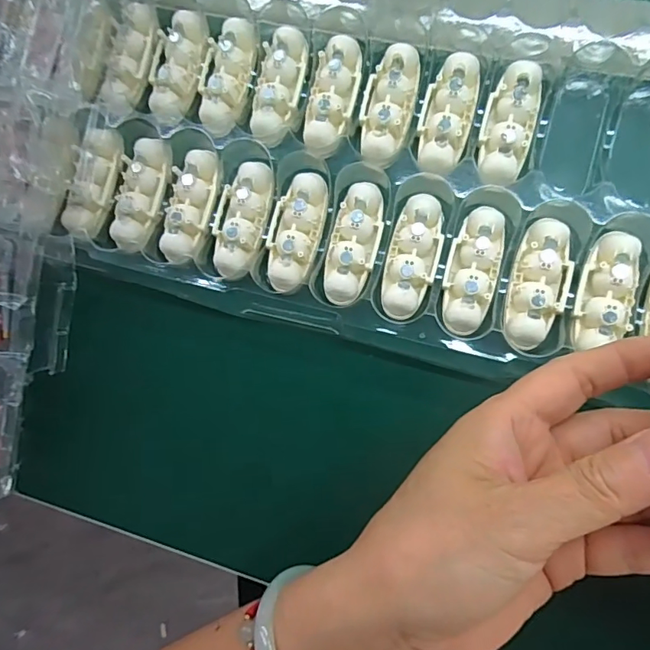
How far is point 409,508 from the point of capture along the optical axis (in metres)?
0.170

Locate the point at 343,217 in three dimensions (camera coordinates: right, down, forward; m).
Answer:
(0.010, -0.056, 0.257)

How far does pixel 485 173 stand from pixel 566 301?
0.074 metres

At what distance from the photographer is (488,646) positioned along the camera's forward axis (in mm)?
170

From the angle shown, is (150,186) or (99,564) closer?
(150,186)

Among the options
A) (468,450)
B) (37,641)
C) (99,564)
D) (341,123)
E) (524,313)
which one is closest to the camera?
(468,450)

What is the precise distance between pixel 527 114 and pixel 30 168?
10.11 inches

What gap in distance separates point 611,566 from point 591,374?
6.6 centimetres

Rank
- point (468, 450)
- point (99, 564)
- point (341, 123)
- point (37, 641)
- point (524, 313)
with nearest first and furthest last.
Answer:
point (468, 450) → point (524, 313) → point (341, 123) → point (99, 564) → point (37, 641)

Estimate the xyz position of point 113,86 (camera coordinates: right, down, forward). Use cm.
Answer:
(-11.9, -13.4, 27.9)

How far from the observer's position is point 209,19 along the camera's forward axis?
282 mm

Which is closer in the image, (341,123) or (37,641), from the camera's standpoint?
(341,123)

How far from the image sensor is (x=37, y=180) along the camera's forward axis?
0.263 m

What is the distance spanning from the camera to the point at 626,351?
7.29 inches

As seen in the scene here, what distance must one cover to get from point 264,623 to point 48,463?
0.512ft

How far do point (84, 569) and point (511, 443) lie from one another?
1.155m

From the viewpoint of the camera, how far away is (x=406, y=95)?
25.7cm

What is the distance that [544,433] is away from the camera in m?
0.183

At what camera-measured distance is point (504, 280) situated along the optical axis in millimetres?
248

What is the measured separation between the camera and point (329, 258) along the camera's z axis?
260 millimetres

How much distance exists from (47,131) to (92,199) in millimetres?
40

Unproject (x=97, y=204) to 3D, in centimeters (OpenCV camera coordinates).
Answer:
(-12.9, -6.8, 28.1)

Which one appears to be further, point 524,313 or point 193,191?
point 193,191
